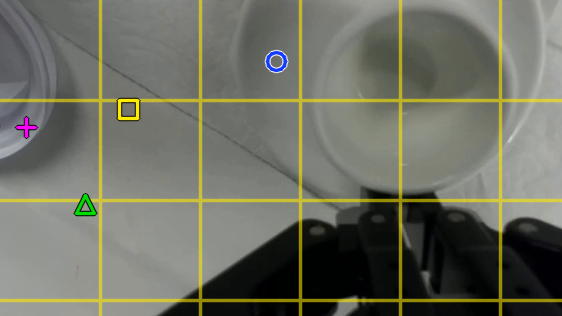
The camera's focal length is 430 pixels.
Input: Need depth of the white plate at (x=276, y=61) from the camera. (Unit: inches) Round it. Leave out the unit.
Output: 7
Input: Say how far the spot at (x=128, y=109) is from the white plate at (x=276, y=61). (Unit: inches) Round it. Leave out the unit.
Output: 3
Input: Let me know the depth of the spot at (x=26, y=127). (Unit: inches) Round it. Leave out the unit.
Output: 9
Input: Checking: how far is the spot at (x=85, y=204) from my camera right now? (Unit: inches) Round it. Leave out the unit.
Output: 10
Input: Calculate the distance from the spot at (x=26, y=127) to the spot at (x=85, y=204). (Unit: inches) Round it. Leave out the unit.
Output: 2
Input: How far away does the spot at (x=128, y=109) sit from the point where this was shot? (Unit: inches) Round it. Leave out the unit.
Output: 8
